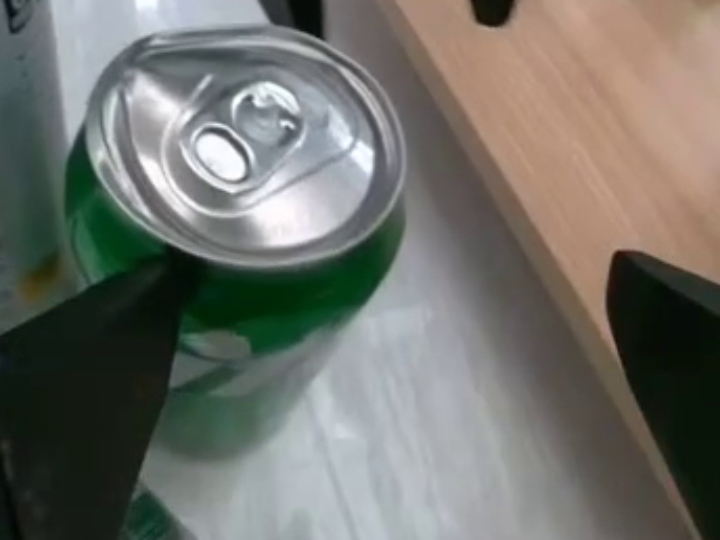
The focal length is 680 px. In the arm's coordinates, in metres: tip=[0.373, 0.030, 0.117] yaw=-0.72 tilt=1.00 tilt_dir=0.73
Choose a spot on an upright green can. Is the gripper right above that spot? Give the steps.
Upright green can: pixel (239, 222)
Spot straight below the gripper: (292, 476)
Error right in the image ~ -0.027 m
Error up in the image ~ 0.008 m
Image right, in the arm's axes = (cos(yaw), sin(yaw)) = (cos(-0.72), sin(-0.72)) = (0.752, -0.659)
Image up, in the arm's axes = (-sin(yaw), cos(yaw)) = (0.659, 0.752)
Move = error right * image right + error up * image up = -0.027 * (0.752, -0.659) + 0.008 * (0.659, 0.752) = (-0.015, 0.024) m
New position = tip + move = (0.373, 0.030) + (-0.015, 0.024) = (0.358, 0.054) m
Distance to move = sqrt((-0.015)**2 + 0.024**2) = 0.028 m
Lined up (within 0.02 m)? 0.028 >= 0.02, so no
